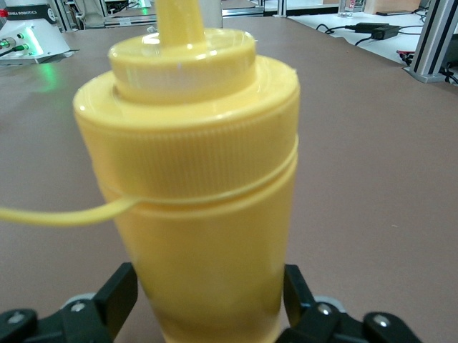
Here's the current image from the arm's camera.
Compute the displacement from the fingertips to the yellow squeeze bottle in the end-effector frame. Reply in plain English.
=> From the current fingertip position, the yellow squeeze bottle is reached by moving 0 mm to the left, 81 mm up and 86 mm back.
